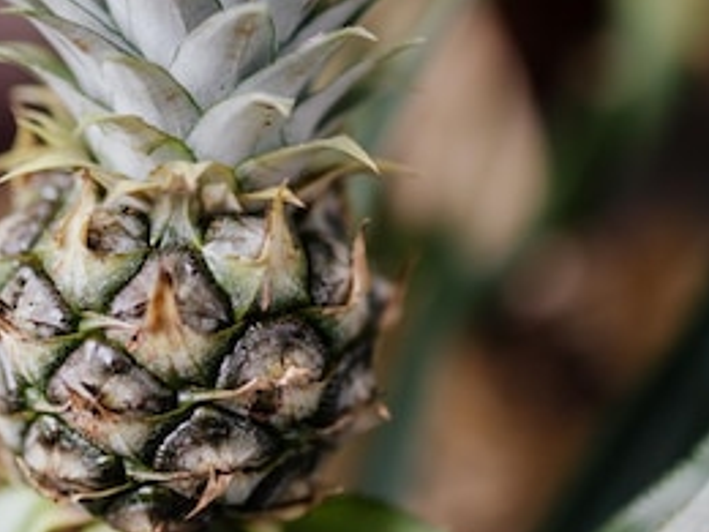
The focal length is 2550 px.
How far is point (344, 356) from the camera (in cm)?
51.6
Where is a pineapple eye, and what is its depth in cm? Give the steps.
Location: (276, 369)
Endpoints: (224, 361), (323, 377)
Apparent size = √((323 − 224)² + (377 − 361)²) = 100 px
Actual size ≈ 1.9 cm
Depth = focal length × actual size ÷ apparent size = 2550 × 1.9 ÷ 100 = 48.5 cm
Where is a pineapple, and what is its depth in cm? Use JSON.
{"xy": [192, 85], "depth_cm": 51.2}
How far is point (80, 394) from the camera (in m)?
0.491
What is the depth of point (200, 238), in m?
0.501
